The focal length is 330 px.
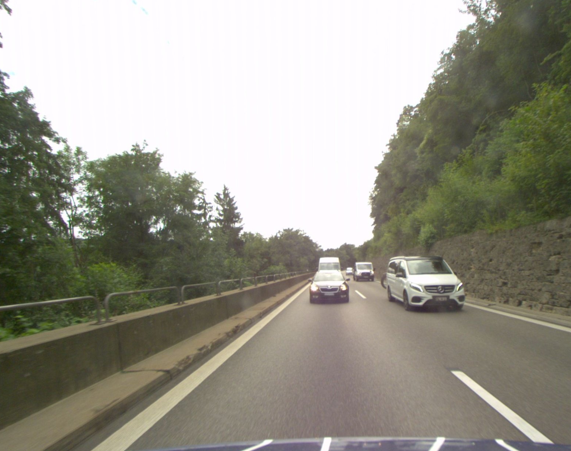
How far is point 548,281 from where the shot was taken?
8.86 m

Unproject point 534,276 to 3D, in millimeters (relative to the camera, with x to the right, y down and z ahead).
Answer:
(7985, 1606, 9631)

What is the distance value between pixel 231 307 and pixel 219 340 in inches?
112

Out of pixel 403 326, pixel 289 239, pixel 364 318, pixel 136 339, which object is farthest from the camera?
pixel 289 239

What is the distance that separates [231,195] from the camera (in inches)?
1702

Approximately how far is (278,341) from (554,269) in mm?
8225

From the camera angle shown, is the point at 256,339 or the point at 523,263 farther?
the point at 523,263

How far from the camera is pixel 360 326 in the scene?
8.84 meters

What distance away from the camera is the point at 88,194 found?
26.5 m

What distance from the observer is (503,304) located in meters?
10.9

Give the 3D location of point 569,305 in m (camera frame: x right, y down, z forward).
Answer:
(7.52, 2.06, 7.74)

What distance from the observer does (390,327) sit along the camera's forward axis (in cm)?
842

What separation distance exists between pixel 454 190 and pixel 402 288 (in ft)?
32.6

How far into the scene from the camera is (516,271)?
10.7m

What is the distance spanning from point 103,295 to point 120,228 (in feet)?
33.9

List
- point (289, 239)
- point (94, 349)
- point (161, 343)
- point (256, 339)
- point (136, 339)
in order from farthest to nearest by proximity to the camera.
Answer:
point (289, 239)
point (256, 339)
point (161, 343)
point (136, 339)
point (94, 349)

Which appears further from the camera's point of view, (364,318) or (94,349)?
(364,318)

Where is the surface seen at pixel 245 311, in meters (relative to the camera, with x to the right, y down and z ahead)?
(-1.34, 3.06, 11.74)

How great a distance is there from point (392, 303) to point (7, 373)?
13133 mm

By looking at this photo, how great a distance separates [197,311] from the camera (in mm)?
7767

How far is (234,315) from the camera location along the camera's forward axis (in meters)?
10.4

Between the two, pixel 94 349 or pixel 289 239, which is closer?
pixel 94 349

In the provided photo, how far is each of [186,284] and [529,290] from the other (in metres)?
20.7
